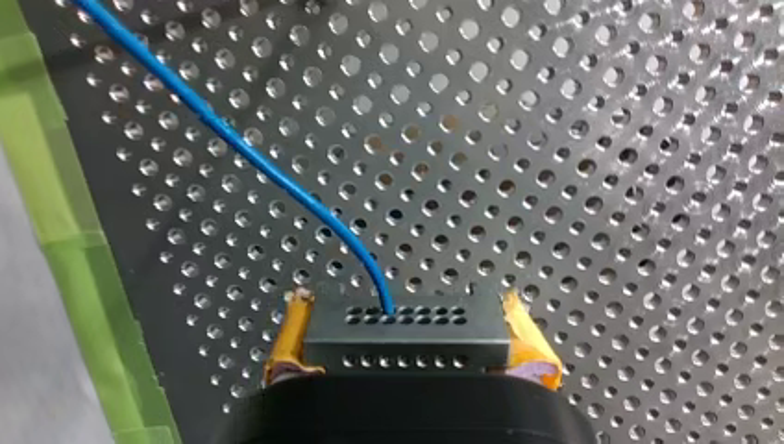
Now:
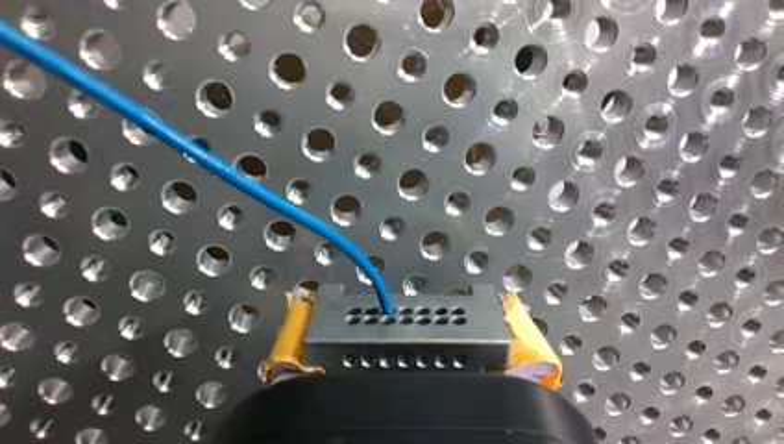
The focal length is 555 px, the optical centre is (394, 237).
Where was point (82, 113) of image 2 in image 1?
[415, 233]
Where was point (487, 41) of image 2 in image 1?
[618, 218]
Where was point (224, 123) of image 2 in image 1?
[479, 244]
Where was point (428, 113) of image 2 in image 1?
[582, 250]
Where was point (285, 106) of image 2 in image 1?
[510, 239]
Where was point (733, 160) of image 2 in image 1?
[755, 293]
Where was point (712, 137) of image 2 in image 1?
[742, 280]
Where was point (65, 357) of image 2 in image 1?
hidden
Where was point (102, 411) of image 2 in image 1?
hidden
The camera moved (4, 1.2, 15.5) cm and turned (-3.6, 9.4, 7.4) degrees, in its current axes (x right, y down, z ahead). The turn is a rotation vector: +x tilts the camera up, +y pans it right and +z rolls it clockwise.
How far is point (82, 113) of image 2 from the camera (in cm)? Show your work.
Same point in image 1: (415, 233)
Lens distortion: small
Corrected for the turn = (415, 233) rotated by (3.6, -9.4, -7.4) degrees = (321, 201)
Parallax in x = 321 - 82 = 239 px
Pixels from centre = 321 - 394 = -73 px
Depth = (focal length × move right - pixels from centre × move ahead) / parallax = (555 × 4 - (-73) × 15.5) / 239 = (2220 - (-1131.5)) / 239 = 3351.5 / 239 = 14.0 cm
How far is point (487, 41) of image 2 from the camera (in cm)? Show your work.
Same point in image 1: (618, 218)
Lens distortion: small
Corrected for the turn = (618, 218) rotated by (3.6, -9.4, -7.4) degrees = (513, 163)
Parallax in y = 163 - 41 = 122 px
Pixels from centre = 163 - 237 = -74 px
Depth = (focal length × move down - pixels from centre × move ahead) / parallax = (555 × 1.2 - (-74) × 15.5) / 122 = (666 - (-1147)) / 122 = 1813 / 122 = 14.9 cm
